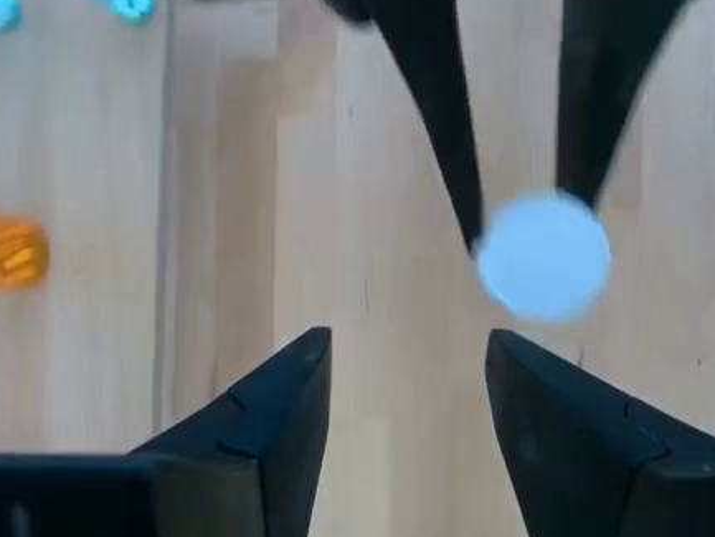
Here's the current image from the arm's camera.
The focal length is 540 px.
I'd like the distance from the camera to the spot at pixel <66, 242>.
29.3 cm
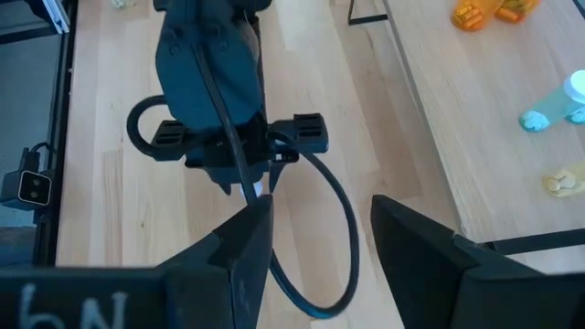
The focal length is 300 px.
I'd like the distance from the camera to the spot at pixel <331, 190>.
41.3 cm
